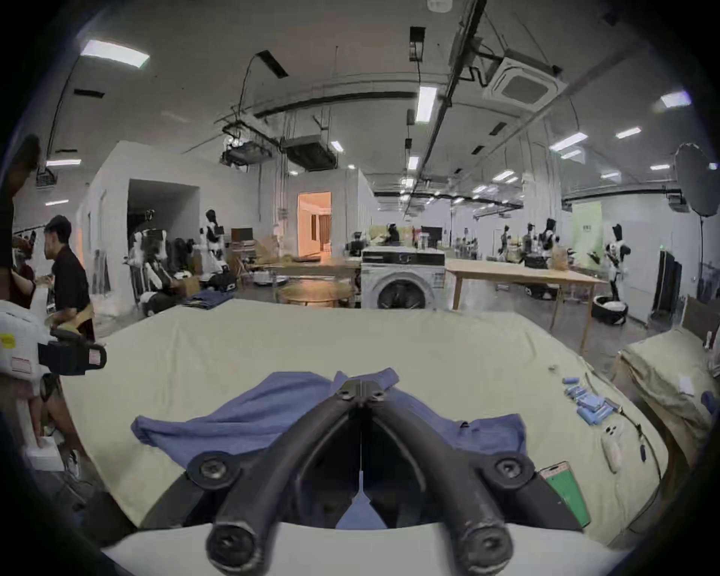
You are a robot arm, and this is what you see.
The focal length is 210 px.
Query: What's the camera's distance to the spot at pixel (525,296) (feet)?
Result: approximately 10.9 feet
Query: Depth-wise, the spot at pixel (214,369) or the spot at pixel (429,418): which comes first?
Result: the spot at pixel (429,418)
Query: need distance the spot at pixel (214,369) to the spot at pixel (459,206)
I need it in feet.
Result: approximately 28.3 feet
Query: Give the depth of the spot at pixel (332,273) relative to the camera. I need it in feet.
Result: approximately 5.3 feet
